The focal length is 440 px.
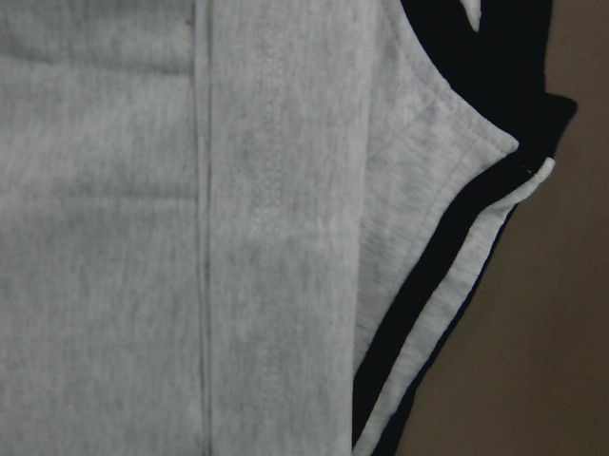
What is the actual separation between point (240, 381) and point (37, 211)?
8.1 cm

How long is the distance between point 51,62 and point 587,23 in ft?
0.629

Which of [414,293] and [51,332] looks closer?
[51,332]

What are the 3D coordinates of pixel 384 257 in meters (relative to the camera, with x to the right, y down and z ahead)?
(0.028, 0.011, 0.157)

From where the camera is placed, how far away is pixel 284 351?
0.476 ft

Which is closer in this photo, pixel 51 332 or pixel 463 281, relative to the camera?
pixel 51 332

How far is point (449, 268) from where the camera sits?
15.9 cm

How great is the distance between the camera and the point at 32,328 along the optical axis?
131 mm

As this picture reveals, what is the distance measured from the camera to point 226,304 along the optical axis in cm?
14.3

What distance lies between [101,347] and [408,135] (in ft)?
0.402

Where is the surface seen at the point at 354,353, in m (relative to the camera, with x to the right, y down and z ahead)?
(0.018, 0.046, 0.159)

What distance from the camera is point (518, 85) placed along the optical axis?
0.526 feet

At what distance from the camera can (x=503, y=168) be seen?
15.7 cm

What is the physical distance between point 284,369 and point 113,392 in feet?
0.177

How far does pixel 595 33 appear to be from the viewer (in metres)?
0.172

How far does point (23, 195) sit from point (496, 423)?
0.623 ft

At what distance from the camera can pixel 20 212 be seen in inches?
5.02

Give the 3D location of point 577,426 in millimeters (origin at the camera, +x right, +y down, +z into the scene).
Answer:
(117, 86, 189)

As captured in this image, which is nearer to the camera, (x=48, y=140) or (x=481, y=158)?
(x=48, y=140)

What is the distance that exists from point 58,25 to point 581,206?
19.7 centimetres

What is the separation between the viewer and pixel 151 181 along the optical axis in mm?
135
